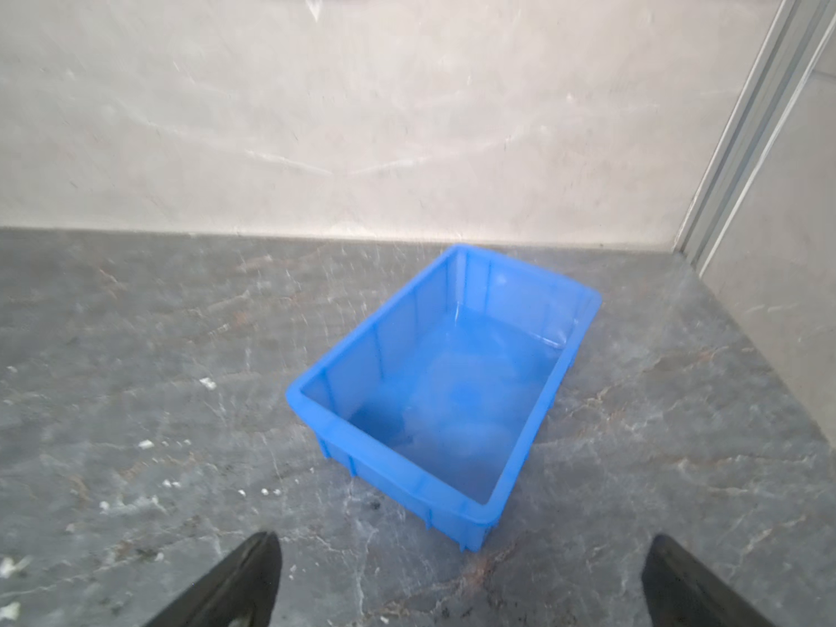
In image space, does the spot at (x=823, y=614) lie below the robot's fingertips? yes
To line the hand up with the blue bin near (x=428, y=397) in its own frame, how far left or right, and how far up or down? left: 27 mm, down: 83 mm
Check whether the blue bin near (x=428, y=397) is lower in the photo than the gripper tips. no
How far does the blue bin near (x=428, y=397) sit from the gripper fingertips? 195 mm
